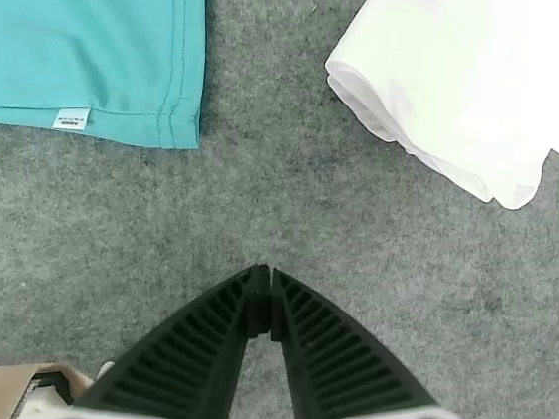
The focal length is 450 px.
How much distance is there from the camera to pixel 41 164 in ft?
0.788

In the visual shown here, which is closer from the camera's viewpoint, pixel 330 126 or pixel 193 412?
pixel 193 412

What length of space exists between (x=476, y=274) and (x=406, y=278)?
4.9 centimetres

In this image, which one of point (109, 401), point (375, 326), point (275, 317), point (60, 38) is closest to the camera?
point (109, 401)

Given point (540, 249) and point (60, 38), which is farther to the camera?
point (540, 249)

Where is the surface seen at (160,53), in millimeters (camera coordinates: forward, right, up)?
(244, -63, 84)

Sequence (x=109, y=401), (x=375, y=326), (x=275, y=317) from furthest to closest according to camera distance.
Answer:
(x=375, y=326) > (x=275, y=317) > (x=109, y=401)

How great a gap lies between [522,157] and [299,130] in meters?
0.128

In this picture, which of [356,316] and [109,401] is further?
[356,316]

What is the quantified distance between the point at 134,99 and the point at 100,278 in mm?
97

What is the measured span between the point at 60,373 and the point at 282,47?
21.9 centimetres

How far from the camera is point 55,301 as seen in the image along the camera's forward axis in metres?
0.244

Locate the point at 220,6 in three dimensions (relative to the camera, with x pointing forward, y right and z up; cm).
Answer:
(24.7, -3.2, 11.1)

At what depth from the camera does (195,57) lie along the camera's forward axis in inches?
9.63

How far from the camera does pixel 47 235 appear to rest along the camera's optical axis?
24.3 cm

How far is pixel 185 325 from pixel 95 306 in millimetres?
163

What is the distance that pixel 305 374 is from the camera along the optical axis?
0.093 metres

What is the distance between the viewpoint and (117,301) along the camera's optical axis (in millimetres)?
249

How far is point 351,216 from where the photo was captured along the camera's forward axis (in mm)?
269

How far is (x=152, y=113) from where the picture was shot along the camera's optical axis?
23.0 centimetres

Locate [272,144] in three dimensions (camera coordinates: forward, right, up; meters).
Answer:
(0.258, -0.004, 0.037)

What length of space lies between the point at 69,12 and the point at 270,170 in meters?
0.132

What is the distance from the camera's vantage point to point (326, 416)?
3.19 inches
